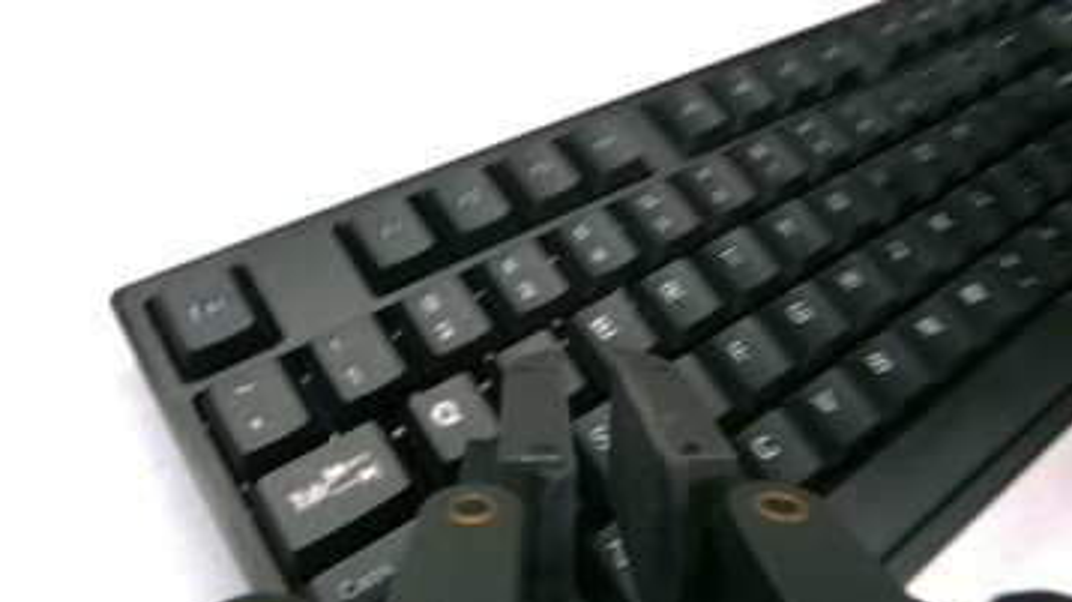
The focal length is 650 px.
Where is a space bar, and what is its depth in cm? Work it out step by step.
Pixel: (899, 486)
Edges: (947, 396), (997, 451)
Apparent size = √((997 − 947)² + (451 − 396)²) = 74 px
Actual size ≈ 1.6 cm
Distance from the camera = focal length × actual size ÷ apparent size = 650 × 1.6 ÷ 74 = 14.1 cm
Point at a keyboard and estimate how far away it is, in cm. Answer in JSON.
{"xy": [842, 220], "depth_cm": 15.9}
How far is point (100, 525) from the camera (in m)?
0.119
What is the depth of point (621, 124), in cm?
16.2
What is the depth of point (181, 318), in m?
0.117
